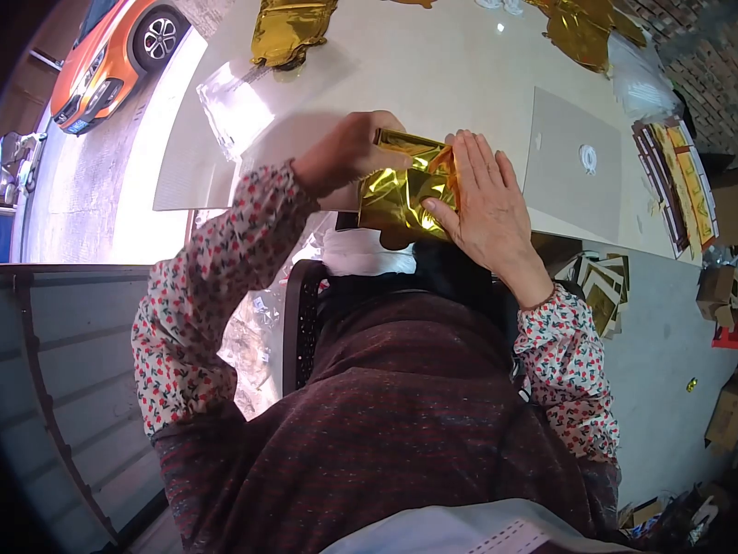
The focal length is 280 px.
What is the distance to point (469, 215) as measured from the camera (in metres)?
0.28

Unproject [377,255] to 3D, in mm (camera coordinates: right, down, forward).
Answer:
(15, -38, 495)

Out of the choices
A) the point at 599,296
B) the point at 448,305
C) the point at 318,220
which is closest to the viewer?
the point at 448,305

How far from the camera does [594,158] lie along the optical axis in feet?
0.89

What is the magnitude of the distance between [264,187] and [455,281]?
33.8 cm

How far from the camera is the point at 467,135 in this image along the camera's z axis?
28.4cm

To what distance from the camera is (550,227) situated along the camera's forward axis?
0.28 m

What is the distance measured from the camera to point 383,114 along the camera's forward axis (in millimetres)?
252

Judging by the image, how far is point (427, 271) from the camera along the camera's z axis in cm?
49.7

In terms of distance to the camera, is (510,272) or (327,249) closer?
(510,272)

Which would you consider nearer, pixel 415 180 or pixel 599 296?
pixel 415 180

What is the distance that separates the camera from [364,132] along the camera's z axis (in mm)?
233

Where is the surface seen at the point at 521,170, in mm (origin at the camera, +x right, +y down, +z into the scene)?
(183, -132, 292)

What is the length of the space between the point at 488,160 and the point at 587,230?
160 mm

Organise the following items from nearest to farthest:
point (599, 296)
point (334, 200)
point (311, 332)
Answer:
point (334, 200)
point (311, 332)
point (599, 296)

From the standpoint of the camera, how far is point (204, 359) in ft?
0.77

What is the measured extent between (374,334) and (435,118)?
0.29 m

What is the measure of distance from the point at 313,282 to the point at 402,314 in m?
0.18

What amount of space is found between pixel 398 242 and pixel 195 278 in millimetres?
240

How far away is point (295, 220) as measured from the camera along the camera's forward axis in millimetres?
233

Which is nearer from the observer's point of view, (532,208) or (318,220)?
(532,208)

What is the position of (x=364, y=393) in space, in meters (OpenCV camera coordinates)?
(-0.006, 0.110, 0.252)

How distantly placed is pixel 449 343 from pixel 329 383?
6.13 inches
